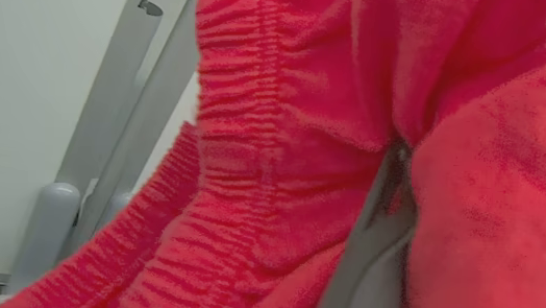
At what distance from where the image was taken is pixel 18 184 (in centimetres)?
65.0

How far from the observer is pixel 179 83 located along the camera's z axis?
23.44 inches

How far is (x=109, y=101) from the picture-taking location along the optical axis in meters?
0.601

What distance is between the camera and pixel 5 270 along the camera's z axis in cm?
73.4

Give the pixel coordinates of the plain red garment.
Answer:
[516,50]

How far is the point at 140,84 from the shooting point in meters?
0.595
